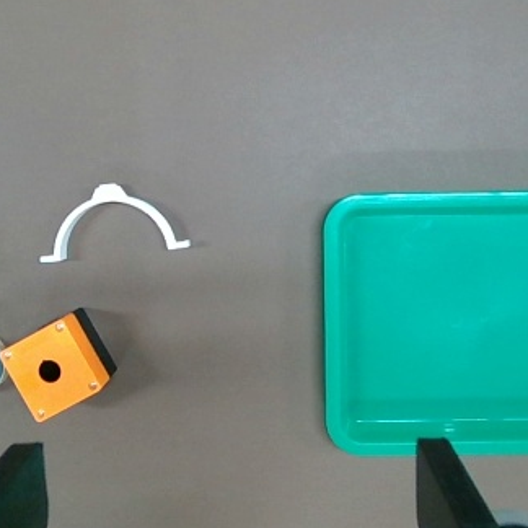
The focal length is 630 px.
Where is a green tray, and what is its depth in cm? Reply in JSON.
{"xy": [491, 316], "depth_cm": 64.3}
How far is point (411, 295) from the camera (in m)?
0.64
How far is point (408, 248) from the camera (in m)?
0.64
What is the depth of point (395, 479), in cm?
65.7
